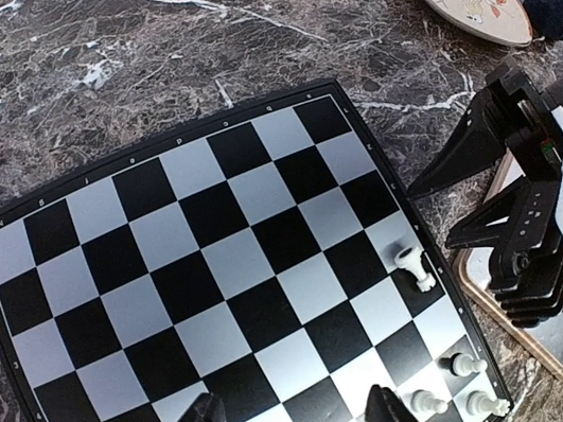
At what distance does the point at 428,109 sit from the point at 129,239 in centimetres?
25.5

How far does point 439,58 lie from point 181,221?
289mm

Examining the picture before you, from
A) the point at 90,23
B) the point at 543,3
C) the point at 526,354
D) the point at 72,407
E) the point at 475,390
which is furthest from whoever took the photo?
the point at 543,3

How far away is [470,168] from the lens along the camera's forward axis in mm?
173

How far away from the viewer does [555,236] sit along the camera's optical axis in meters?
0.094

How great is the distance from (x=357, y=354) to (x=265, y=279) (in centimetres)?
6.9

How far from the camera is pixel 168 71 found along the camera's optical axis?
0.253 m

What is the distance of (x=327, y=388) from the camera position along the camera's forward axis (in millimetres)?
187

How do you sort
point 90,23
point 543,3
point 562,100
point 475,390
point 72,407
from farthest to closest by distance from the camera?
1. point 543,3
2. point 90,23
3. point 475,390
4. point 72,407
5. point 562,100

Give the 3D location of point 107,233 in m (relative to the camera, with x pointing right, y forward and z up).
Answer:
(-0.099, 0.191, -0.013)

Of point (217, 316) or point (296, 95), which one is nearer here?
point (217, 316)

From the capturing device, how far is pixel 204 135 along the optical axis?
22.2 cm

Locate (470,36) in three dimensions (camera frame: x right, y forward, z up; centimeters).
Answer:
(21.5, 34.5, 20.0)

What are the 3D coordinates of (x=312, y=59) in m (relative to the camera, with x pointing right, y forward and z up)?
(0.025, 0.281, 0.124)

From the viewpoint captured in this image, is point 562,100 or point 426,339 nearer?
point 562,100

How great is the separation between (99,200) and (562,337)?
37.7 cm

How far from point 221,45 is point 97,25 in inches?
4.41

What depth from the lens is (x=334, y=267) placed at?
21.1 centimetres

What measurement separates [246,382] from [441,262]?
0.480ft

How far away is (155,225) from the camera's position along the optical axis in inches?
7.81

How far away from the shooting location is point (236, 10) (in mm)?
286

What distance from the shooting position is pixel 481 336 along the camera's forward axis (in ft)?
0.705

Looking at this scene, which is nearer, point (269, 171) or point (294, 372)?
point (294, 372)
